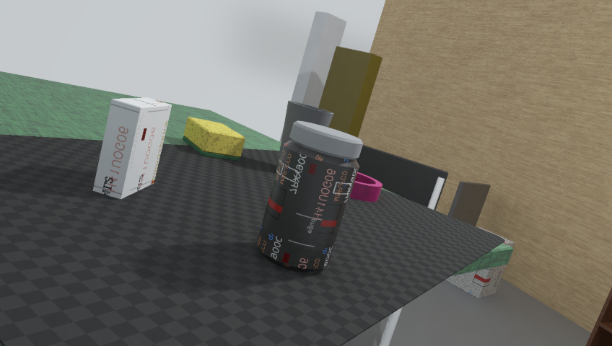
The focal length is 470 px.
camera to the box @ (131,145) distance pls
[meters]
About 0.399m
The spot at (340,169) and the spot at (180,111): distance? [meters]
About 0.774m
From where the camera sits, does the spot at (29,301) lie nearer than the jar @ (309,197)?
Yes
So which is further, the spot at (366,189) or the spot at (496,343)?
The spot at (496,343)
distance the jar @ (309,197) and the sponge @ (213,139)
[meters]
About 0.352m
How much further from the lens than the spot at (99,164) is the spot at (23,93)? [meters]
About 0.341m
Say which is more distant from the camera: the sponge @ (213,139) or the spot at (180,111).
The spot at (180,111)
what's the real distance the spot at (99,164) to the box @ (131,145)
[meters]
About 0.034m
